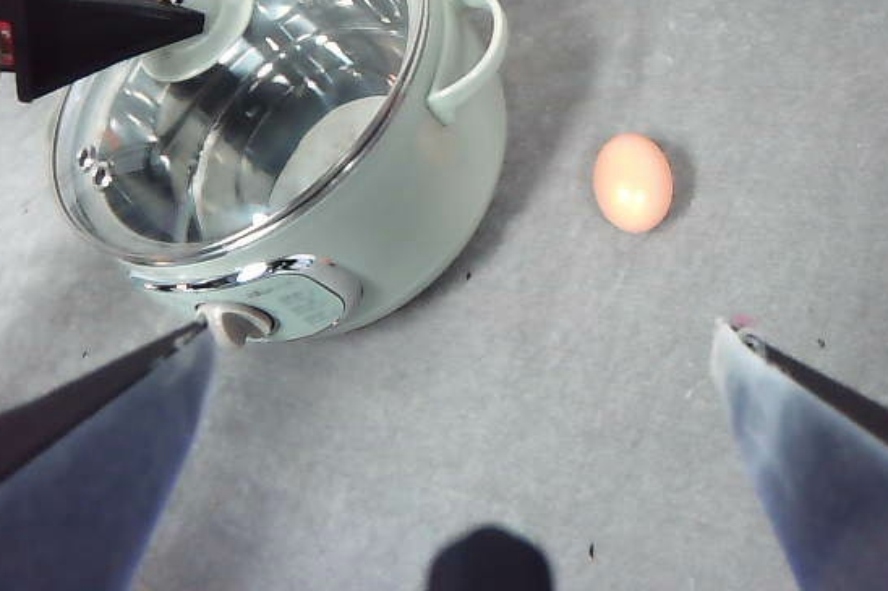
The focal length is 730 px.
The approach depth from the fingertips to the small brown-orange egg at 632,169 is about 26 cm.
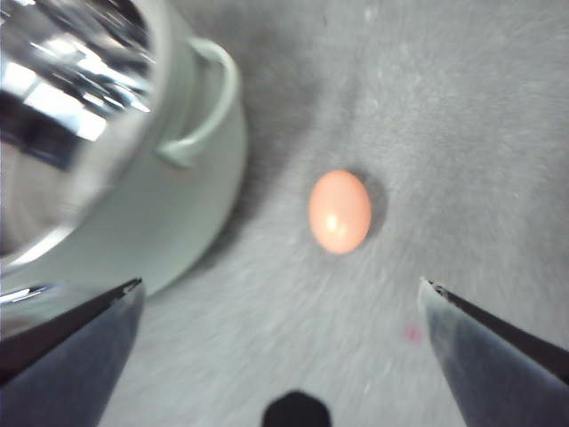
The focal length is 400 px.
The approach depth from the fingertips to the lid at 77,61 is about 23 cm.
